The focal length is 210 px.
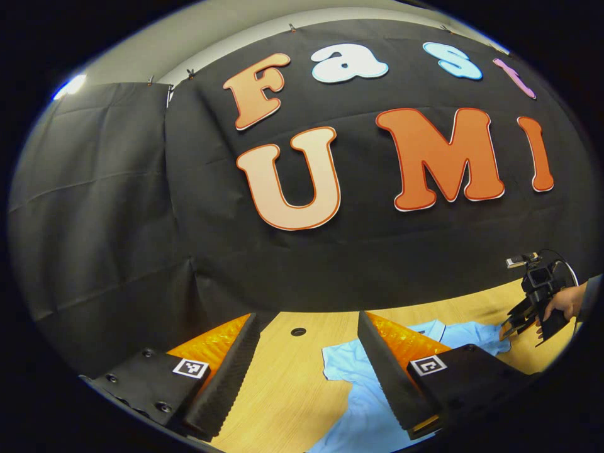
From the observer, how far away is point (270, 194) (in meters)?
0.625

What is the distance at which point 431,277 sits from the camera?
54.7 centimetres

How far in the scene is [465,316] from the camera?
0.411 metres

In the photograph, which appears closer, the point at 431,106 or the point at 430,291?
the point at 431,106

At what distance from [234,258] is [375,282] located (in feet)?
1.686

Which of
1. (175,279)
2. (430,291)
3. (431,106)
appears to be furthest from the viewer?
(175,279)

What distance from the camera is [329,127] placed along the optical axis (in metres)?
0.515

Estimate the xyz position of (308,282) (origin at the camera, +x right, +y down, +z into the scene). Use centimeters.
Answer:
(2.3, 22.4, 68.0)

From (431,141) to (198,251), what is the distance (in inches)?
36.08

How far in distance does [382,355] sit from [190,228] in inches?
32.57

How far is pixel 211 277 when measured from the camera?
74.4cm

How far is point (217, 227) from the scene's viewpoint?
2.343ft

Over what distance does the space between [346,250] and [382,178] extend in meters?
0.267

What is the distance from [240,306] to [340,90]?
95.5cm

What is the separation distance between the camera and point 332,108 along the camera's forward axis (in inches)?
19.72

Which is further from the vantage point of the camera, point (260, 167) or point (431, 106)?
point (260, 167)

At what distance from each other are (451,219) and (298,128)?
0.549 m

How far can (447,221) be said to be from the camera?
0.477 metres

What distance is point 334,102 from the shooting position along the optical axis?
0.494 metres

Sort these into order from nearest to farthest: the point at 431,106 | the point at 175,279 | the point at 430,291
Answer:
the point at 431,106 < the point at 430,291 < the point at 175,279

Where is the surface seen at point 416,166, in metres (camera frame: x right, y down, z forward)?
(0.305, -0.186, 0.458)

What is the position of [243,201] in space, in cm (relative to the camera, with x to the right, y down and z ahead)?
(-20.4, -10.2, 68.2)

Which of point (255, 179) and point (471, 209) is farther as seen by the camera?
point (255, 179)
